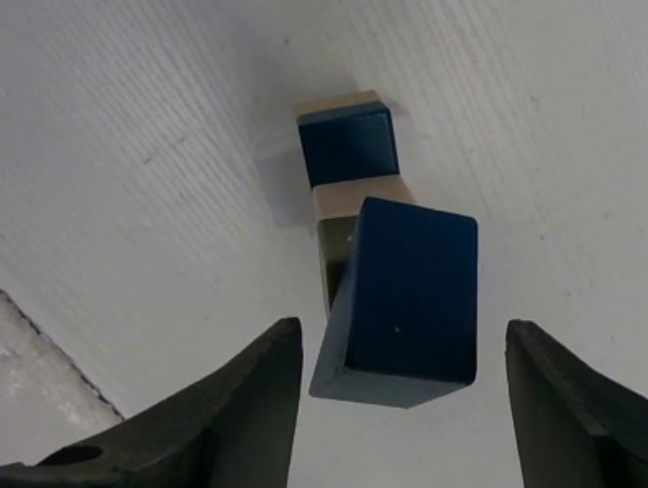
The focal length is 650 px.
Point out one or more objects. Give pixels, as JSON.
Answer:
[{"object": "wood block tower", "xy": [363, 189]}]

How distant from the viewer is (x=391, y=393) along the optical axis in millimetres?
147

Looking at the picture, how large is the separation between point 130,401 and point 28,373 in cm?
4.0

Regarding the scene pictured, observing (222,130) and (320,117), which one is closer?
(320,117)

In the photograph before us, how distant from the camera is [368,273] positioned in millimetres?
138

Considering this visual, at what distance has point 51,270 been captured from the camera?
0.258 metres

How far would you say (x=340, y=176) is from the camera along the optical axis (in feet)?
0.690

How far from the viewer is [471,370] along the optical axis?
137 mm

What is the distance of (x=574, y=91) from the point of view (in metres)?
0.247

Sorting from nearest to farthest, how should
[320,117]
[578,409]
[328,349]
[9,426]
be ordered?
[578,409], [328,349], [320,117], [9,426]

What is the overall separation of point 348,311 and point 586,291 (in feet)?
0.622

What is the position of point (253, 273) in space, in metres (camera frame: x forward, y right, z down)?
(0.267, -0.028, 0.012)

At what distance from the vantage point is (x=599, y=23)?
23.7 centimetres

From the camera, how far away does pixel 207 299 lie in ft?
0.883

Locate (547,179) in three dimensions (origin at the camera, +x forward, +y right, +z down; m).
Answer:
(0.262, 0.094, -0.027)

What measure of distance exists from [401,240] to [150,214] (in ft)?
0.454

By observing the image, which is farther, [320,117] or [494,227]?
[494,227]

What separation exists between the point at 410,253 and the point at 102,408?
7.50 inches
